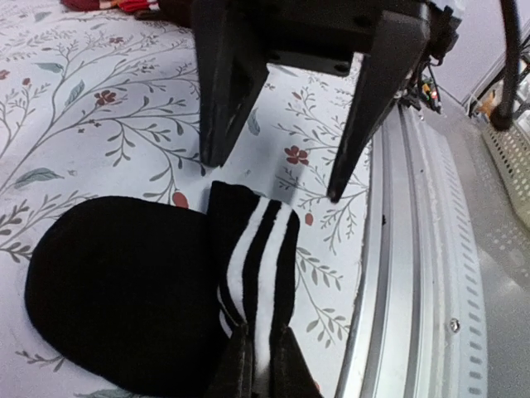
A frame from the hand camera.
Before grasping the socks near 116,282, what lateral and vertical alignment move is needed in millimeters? left by 55, up by 18
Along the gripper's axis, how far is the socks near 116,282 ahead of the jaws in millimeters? 7
